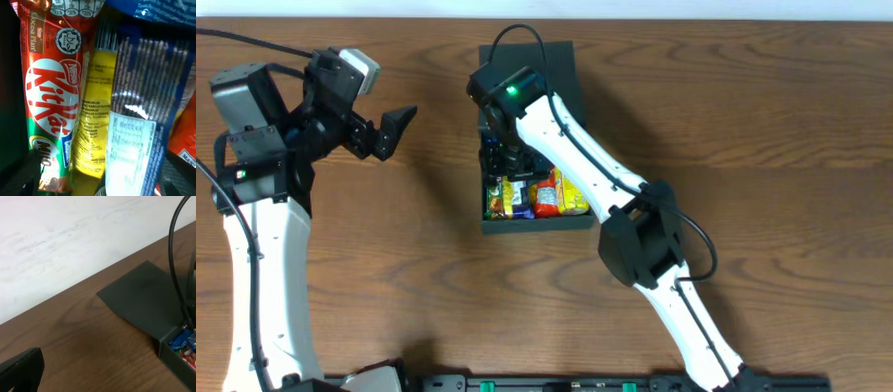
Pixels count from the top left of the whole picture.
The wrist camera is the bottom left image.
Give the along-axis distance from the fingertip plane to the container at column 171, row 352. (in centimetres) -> around 16.6 cm
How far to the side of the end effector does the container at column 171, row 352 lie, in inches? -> right by 3.5 in
